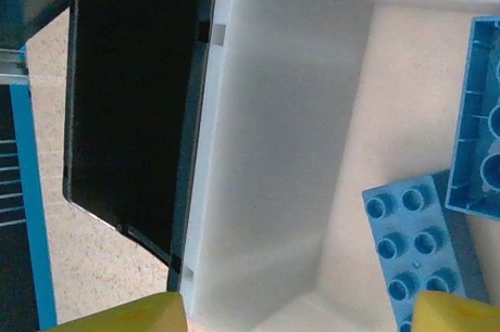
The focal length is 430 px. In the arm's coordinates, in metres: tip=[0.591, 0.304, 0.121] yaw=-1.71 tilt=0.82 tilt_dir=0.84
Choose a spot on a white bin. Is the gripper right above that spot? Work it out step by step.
White bin: at (302, 53)
Where the gripper would land: (443, 245)
Error right in the picture: about -0.043 m
Error up in the picture: about 0.070 m
Picture right, in the arm's axes = (cos(yaw), sin(yaw)) = (cos(-1.71), sin(-1.71)) = (-0.139, -0.990)
Picture up, in the arm's axes = (-sin(yaw), cos(yaw)) = (0.990, -0.139)
Move = error right * picture right + error up * picture up = -0.043 * (-0.139, -0.990) + 0.070 * (0.990, -0.139) = (0.075, 0.033) m
Target = tip + move = (0.591, 0.304) + (0.075, 0.033) = (0.666, 0.337) m
Length of the move = sqrt(0.075^2 + 0.033^2) = 0.082 m
Lined up (within 0.02 m)? 0.082 >= 0.02, so no
